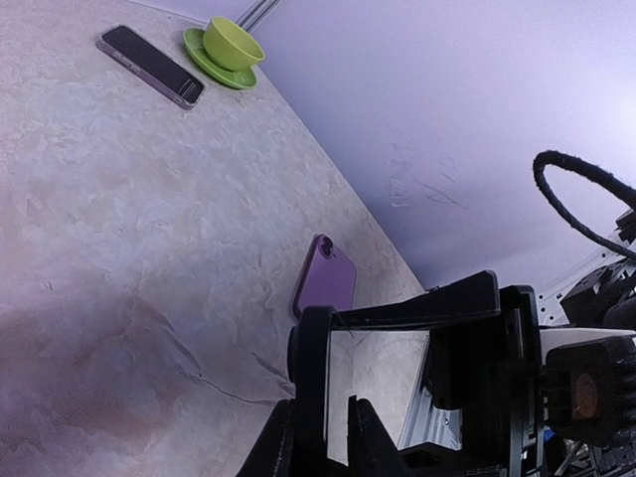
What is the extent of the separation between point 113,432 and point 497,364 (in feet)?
0.676

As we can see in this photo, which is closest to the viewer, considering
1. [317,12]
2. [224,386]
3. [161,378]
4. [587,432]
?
[587,432]

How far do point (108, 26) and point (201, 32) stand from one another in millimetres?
186

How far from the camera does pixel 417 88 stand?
62.5 cm

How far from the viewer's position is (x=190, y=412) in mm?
194

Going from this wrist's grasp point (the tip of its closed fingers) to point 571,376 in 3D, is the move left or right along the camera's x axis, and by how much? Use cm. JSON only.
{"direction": "right", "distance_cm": 8.5}

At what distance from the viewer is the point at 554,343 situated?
0.138 m

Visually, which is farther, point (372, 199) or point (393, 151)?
point (372, 199)

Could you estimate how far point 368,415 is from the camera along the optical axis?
8.0cm

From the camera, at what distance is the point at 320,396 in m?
0.074

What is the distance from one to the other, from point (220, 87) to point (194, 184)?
228mm

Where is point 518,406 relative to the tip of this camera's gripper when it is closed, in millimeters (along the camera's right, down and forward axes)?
(93, 29, 41)

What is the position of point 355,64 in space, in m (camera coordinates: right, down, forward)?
(0.074, -0.358, 0.657)

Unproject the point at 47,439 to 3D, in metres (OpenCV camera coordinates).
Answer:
(-0.137, 0.101, 0.118)

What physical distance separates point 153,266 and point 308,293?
0.166 m

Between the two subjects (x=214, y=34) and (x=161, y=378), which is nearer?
(x=161, y=378)

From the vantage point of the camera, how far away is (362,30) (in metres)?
0.631

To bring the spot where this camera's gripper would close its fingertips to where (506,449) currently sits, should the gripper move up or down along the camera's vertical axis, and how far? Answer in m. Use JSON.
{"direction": "down", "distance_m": 0.048}

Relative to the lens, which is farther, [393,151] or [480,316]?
[393,151]

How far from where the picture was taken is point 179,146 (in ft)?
1.086

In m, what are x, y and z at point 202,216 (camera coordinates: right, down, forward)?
(-0.105, -0.021, 0.305)

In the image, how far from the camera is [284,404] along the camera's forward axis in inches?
3.39

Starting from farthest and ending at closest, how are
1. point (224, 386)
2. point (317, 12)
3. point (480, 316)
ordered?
1. point (317, 12)
2. point (224, 386)
3. point (480, 316)

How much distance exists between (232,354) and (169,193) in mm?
147

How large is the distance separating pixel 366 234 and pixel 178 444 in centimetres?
45.1

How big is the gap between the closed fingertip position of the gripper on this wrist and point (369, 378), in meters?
0.287

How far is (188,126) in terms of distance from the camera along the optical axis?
0.360 meters
